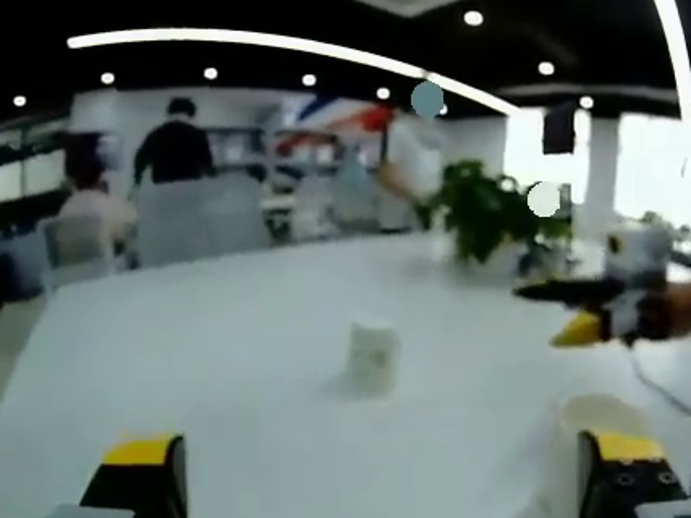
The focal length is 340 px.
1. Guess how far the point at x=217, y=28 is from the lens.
309.3cm
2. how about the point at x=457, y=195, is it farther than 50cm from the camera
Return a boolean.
True
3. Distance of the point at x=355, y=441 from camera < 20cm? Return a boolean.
False
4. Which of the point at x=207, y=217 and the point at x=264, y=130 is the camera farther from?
The point at x=264, y=130
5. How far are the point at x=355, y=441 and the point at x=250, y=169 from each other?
515.6cm
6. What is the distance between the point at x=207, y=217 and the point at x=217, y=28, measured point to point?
337.9cm
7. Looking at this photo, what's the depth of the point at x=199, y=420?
32.3cm
